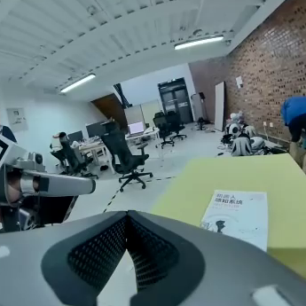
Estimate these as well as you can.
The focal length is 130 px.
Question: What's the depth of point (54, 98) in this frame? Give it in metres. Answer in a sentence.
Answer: The range from the camera to point (54, 98) is 3.433 m.

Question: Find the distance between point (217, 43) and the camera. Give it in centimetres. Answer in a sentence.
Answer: From the lens, point (217, 43) is about 319.0 cm away.

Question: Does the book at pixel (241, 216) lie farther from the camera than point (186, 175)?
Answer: No

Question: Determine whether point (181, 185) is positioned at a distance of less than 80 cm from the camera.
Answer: Yes

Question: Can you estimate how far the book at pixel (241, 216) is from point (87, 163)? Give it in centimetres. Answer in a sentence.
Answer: Between point (87, 163) and the book at pixel (241, 216), the distance is 286.1 cm.

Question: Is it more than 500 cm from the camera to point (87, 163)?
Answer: No

